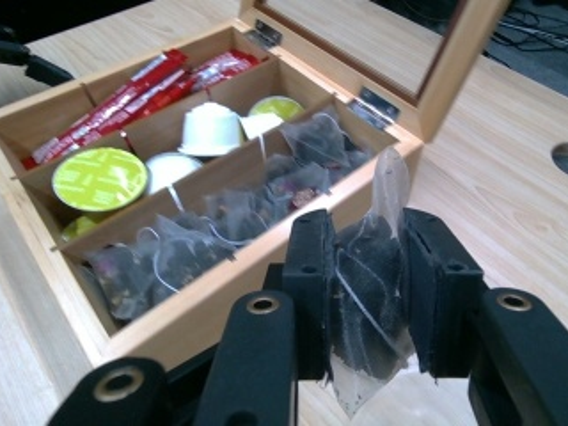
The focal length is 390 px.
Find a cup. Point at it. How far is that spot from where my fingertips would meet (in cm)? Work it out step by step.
Where the fingertips would meet: at (361, 235), depth ≈ 11.2 cm
Cup: at (213, 137), depth ≈ 27.7 cm
Forward = object depth - fingertip depth = 27.7 - 11.2 = 16.5 cm
Right of the fingertips ≈ -9.3 cm
Down from the fingertips ≈ -6.1 cm
Total distance = √(forward² + right² + down²) = √(16.5² + (-9.3)² + (-6.1)²) = 19.9 cm
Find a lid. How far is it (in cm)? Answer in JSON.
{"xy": [100, 178], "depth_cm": 24.5}
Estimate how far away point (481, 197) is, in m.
0.333
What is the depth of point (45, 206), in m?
0.254
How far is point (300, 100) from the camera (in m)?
0.325
